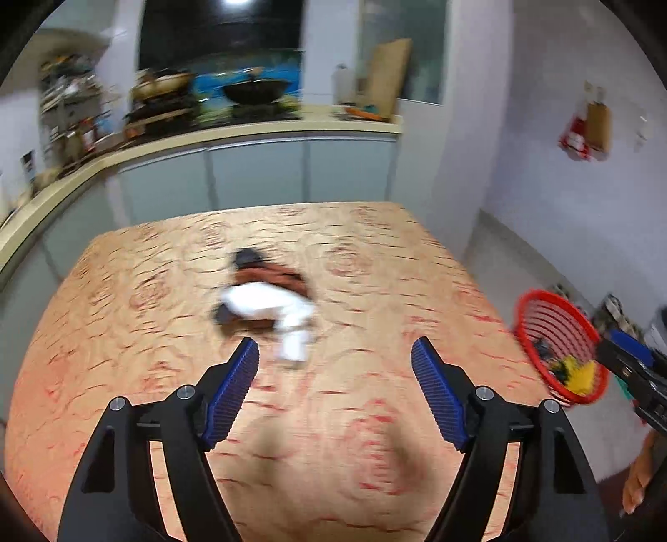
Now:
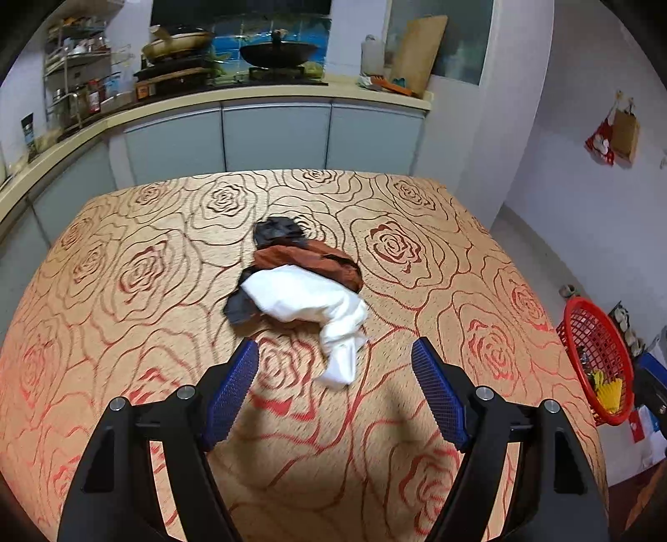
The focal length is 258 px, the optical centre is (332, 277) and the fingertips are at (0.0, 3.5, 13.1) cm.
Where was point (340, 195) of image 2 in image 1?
[306, 225]
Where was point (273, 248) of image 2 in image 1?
[245, 270]
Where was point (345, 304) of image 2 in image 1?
[298, 308]
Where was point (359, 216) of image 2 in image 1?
[320, 241]
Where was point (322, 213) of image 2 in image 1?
[290, 241]
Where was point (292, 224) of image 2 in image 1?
[259, 252]
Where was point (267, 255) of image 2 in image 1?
[241, 276]
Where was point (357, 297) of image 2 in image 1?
[309, 302]
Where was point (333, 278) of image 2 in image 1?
[289, 288]
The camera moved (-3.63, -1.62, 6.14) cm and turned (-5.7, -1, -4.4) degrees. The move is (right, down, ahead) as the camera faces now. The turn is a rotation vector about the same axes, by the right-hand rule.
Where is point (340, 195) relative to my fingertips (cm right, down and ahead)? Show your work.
Match in image 1: (306, 225)
Lens distortion: small
Without the rotation = (306, 225) rotated by (5.7, 1, 4.4) degrees = (315, 196)
Shift in x = 315 - 340 = -25 px
Pixels from centre = 315 - 332 = -17 px
Depth = (focal length * move right - pixels from centre * move ahead) / shift = (258 * (-3.63) - (-17) * 6.14) / (-25) = (-936.54 - (-104.38)) / (-25) = -832.16 / (-25) = 33.3 cm
Right of the camera ~ 1.1 cm
Down from the camera ~ -10.9 cm
From the fingertips = (right, down, depth) - fingertips = (1.1, -10.9, 33.3) - (0.0, 3.5, 13.1) = (1.1, -14.4, 20.2) cm
Would the fingertips close on that exact spot? no
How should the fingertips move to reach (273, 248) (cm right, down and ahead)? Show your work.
Match in image 1: (245, 270)
Lens distortion: too large to triangulate
Depth by eye ~ 17.3 cm
Right of the camera ~ -4.1 cm
Down from the camera ~ -2.0 cm
From the fingertips = (right, down, depth) - fingertips = (-4.1, -2.0, 17.3) - (0.0, 3.5, 13.1) = (-4.1, -5.5, 4.2) cm
Would the fingertips close on that exact spot? no
